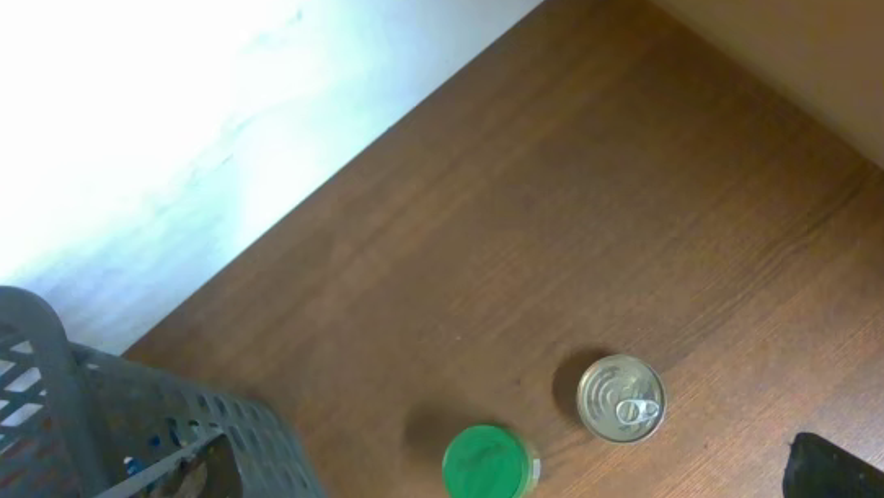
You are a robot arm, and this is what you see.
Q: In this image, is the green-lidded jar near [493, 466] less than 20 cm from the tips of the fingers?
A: No
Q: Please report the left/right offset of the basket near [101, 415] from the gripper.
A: Left 23.2 cm
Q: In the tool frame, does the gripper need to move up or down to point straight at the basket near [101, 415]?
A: Down
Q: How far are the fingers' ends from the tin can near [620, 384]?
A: 38.3 cm
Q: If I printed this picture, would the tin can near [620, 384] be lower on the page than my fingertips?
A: No
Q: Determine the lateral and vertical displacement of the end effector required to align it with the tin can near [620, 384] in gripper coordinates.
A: Right 8.9 cm, down 21.3 cm
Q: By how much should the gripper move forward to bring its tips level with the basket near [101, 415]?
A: 15.8 cm
